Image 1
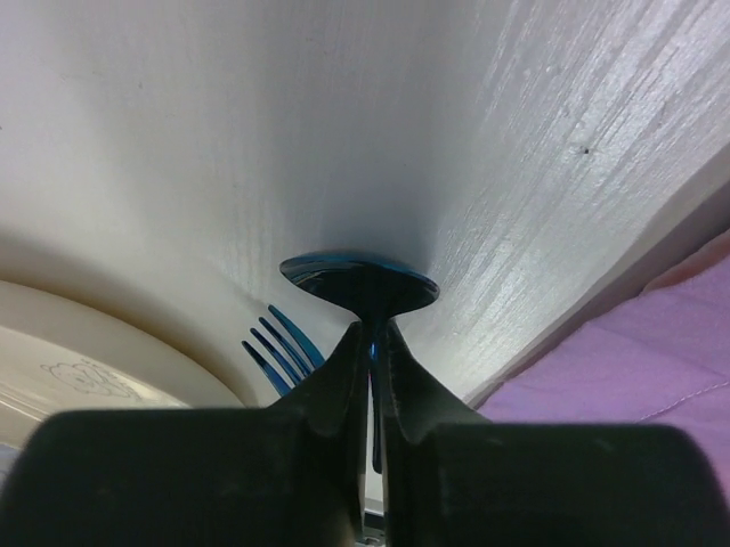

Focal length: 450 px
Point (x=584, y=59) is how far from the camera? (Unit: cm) 7.0cm.
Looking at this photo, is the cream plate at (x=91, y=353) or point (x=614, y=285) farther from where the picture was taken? The cream plate at (x=91, y=353).
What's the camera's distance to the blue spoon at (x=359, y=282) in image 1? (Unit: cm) 12.0cm.
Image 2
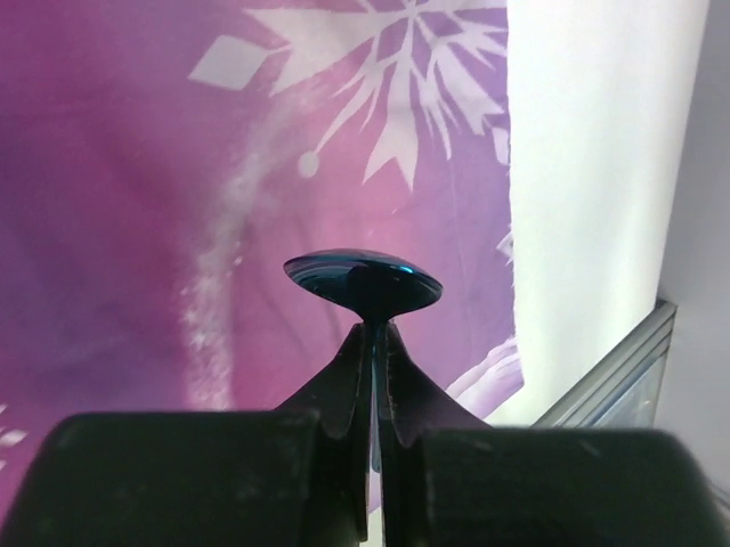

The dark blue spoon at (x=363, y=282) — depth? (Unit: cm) 12.3cm.
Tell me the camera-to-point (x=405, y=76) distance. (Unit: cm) 18.5cm.
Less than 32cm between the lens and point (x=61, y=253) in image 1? Yes.
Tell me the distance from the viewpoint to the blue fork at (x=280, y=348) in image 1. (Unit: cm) 16.2cm.
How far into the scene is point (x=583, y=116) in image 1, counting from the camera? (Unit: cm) 7.7cm.
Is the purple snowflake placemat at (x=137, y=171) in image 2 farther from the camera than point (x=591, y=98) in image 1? Yes.
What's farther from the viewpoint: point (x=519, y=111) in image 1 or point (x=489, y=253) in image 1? Point (x=489, y=253) in image 1.
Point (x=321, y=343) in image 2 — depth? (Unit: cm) 21.5cm.
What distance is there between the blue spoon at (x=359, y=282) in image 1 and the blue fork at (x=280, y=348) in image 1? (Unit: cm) 5.7cm.
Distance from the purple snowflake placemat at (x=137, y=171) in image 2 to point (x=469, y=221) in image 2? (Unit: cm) 16.4cm.
